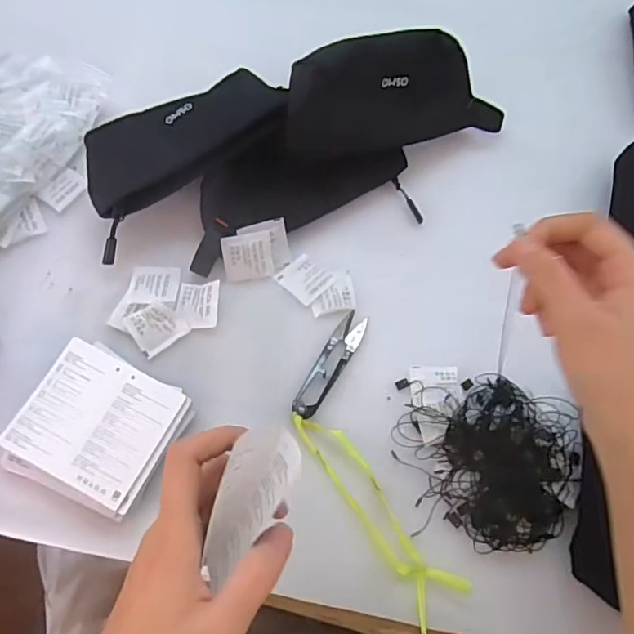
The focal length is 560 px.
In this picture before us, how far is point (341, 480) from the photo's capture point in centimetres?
40.8

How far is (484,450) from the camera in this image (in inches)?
16.56

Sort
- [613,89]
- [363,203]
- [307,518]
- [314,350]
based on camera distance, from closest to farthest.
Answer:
[307,518]
[314,350]
[363,203]
[613,89]

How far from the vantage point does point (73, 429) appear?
399 millimetres

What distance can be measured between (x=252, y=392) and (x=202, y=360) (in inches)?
1.98

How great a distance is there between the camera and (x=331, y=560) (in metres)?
0.390

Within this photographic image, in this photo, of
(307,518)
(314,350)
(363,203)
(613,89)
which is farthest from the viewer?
(613,89)

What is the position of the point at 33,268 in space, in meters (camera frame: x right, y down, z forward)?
(-0.238, -0.041, 0.470)

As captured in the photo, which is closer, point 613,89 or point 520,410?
point 520,410

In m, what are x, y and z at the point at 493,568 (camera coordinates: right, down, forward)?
(0.126, 0.179, 0.399)

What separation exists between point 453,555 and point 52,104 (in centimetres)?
50.3

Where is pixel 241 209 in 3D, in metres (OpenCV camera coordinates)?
(-0.064, -0.091, 0.475)

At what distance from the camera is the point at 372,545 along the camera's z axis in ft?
1.300

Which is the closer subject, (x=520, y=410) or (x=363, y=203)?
(x=520, y=410)

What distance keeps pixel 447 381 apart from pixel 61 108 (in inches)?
16.36

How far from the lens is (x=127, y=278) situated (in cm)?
47.2

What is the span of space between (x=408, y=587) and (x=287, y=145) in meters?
0.349

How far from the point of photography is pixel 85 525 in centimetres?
39.7

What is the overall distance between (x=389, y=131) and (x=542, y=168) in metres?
0.156

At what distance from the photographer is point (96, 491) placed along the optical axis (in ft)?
1.257

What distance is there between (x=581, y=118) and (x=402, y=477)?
40.9 centimetres

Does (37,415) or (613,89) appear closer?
(37,415)

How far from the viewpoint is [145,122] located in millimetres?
473
